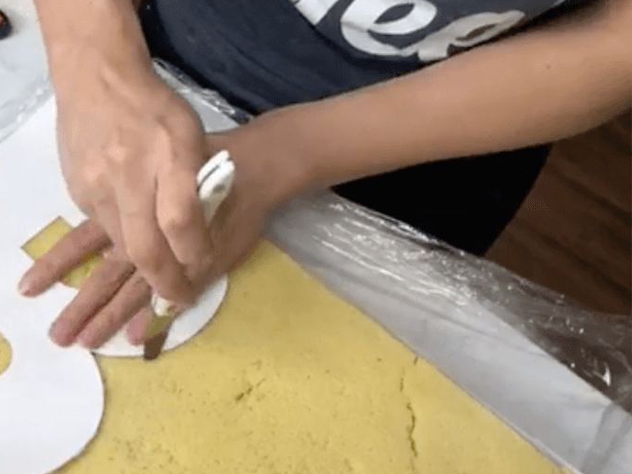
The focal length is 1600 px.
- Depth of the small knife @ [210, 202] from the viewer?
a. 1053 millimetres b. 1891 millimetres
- a. 1053 millimetres
